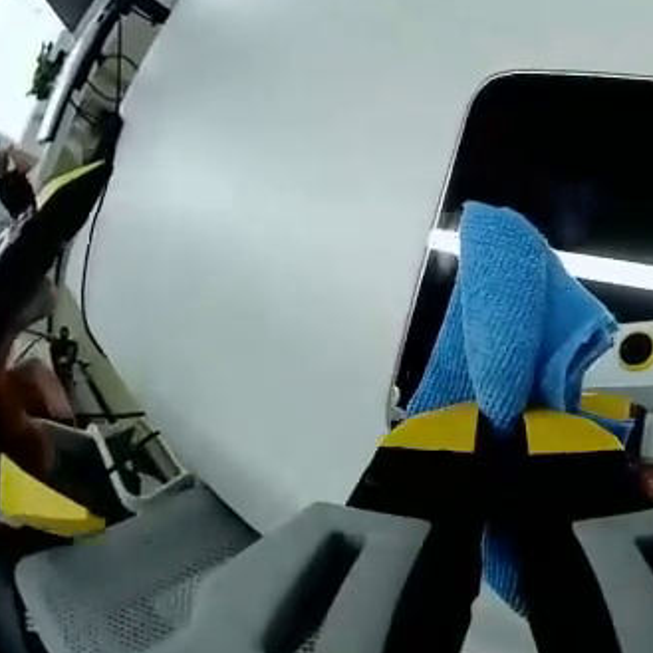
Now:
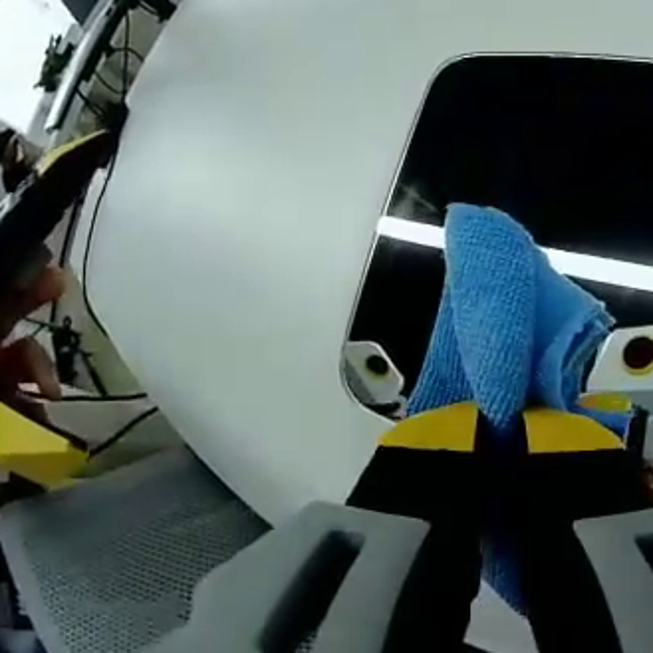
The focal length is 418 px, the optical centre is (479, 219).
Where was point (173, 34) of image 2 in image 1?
[169, 41]
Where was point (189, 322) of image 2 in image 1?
[203, 344]
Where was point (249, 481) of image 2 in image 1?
[278, 508]
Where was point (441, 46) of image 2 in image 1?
[468, 59]
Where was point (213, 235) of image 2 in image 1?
[225, 253]
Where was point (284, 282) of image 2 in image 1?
[311, 305]
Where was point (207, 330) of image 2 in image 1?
[224, 353]
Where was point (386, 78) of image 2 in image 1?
[410, 91]
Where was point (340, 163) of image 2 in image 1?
[366, 181]
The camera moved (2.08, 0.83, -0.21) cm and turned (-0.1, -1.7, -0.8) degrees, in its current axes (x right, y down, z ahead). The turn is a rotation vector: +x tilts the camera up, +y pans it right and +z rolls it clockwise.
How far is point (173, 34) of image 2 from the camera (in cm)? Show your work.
In image 1: (169, 41)
Lens distortion: too large to triangulate
Estimated depth ≈ 43.8 cm
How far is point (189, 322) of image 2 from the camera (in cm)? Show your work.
In image 1: (203, 344)
Lens distortion: too large to triangulate
Estimated depth ≈ 21.2 cm
